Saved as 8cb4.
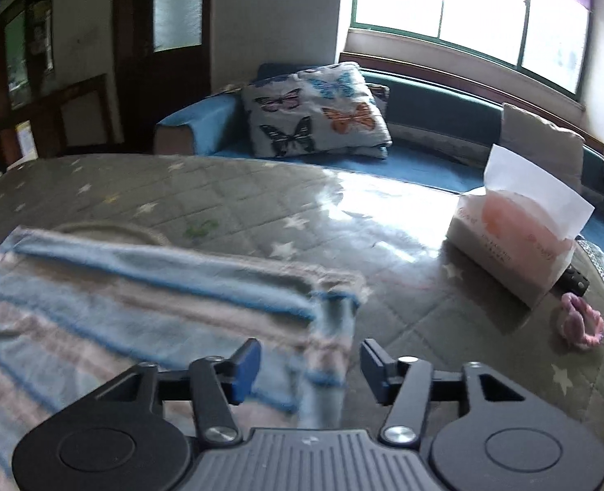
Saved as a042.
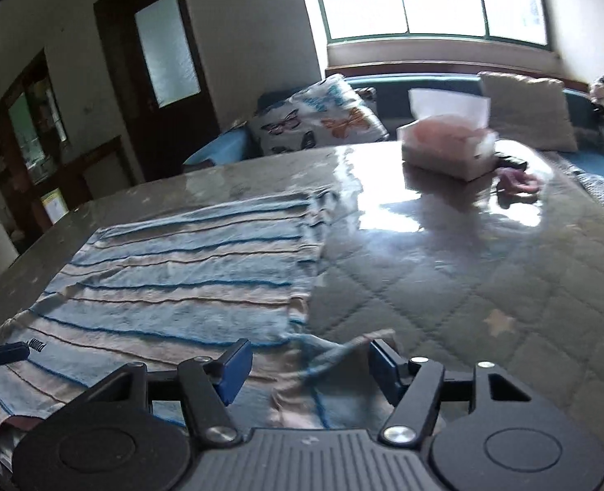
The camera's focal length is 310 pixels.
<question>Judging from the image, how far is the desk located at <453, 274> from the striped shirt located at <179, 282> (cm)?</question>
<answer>About 25.2 cm</answer>
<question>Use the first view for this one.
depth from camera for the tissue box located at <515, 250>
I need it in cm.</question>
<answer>About 22.6 cm</answer>
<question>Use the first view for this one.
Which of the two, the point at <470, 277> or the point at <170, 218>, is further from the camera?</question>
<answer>The point at <170, 218></answer>
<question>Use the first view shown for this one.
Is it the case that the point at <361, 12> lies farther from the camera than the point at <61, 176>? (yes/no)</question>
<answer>Yes</answer>
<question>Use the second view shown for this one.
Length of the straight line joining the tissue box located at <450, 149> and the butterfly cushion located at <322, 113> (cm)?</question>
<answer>About 126.8 cm</answer>
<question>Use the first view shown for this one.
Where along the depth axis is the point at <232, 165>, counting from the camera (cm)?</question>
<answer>About 41.2 cm</answer>
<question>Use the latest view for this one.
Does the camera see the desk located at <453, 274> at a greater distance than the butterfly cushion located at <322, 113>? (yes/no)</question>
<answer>No</answer>
